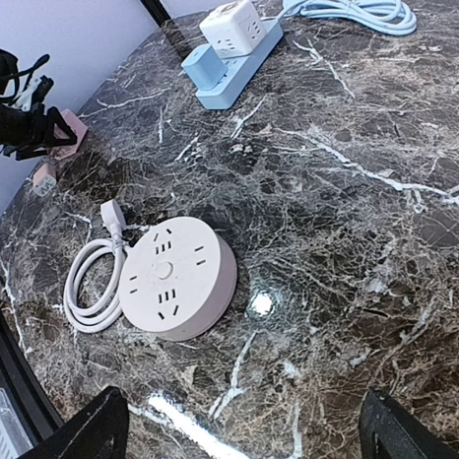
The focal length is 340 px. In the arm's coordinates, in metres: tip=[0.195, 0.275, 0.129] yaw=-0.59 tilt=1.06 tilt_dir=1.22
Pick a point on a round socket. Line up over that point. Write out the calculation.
Round socket: pixel (176, 279)
Spot straight below the gripper: (322, 415)
Gap right in the image ≈ -0.097 m
Gap up in the image ≈ 0.101 m
Image right, in the arm's axes = (cos(yaw), sin(yaw)) = (cos(-0.59), sin(-0.59)) = (0.831, -0.556)
Image up, in the arm's axes = (-sin(yaw), cos(yaw)) = (0.556, 0.831)
Move = gap right · image right + gap up · image up = -0.097 · (0.831, -0.556) + 0.101 · (0.556, 0.831) = (-0.024, 0.138) m
Goal = tip + move = (0.195, 0.275) + (-0.024, 0.138) = (0.171, 0.413) m
Distance to move = √((-0.024)² + 0.138²) = 0.140 m
Already lined up (within 0.02 m)? 0.140 ≥ 0.02, so no
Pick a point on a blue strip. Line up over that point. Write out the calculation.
Blue strip: pixel (234, 69)
Spot straight below the gripper: (322, 415)
Gap right in the image ≈ -0.050 m
Gap up in the image ≈ 0.365 m
Image right, in the arm's axes = (cos(yaw), sin(yaw)) = (cos(-0.59), sin(-0.59)) = (0.831, -0.556)
Image up, in the arm's axes = (-sin(yaw), cos(yaw)) = (0.556, 0.831)
Move = gap right · image right + gap up · image up = -0.050 · (0.831, -0.556) + 0.365 · (0.556, 0.831) = (0.161, 0.331) m
Goal = tip + move = (0.195, 0.275) + (0.161, 0.331) = (0.356, 0.606) m
Distance to move = √(0.161² + 0.331²) = 0.368 m
Already lined up (within 0.02 m)? 0.368 ≥ 0.02, so no
